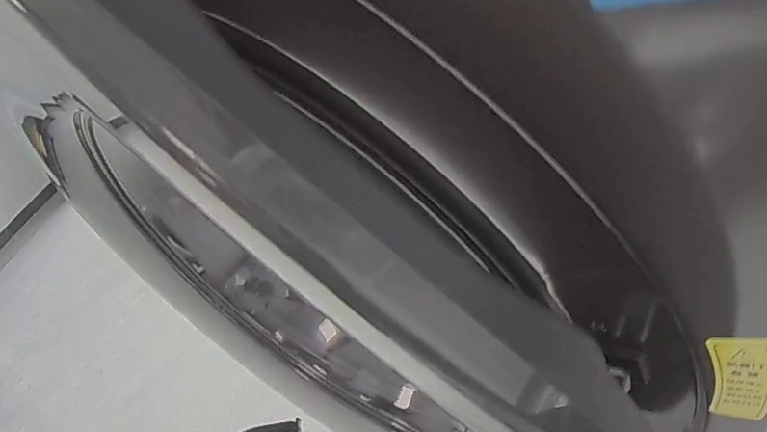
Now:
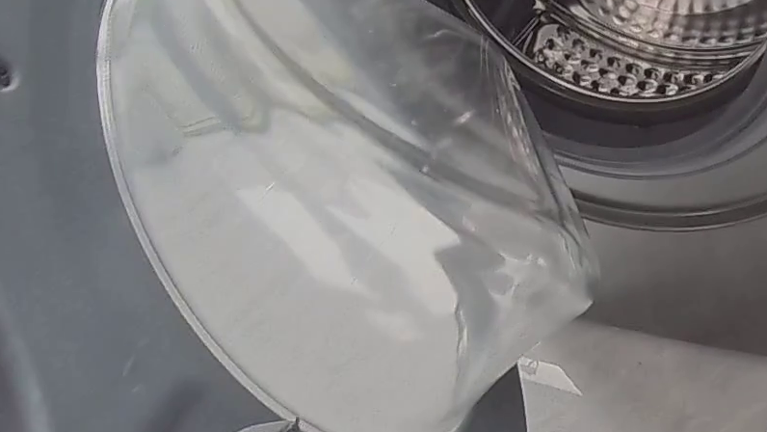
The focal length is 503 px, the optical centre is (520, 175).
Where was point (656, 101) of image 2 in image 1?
hidden
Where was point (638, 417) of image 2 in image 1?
out of view
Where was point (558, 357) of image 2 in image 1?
out of view
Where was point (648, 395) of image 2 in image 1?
out of view
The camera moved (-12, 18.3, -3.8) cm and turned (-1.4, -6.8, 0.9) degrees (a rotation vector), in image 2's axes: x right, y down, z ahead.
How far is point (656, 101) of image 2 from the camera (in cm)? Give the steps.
Match in image 1: hidden, so can't triangulate
Estimated depth ≈ 42.0 cm
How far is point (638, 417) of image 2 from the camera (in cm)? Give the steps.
Match in image 1: out of view, so can't triangulate
Estimated depth ≈ 55.2 cm
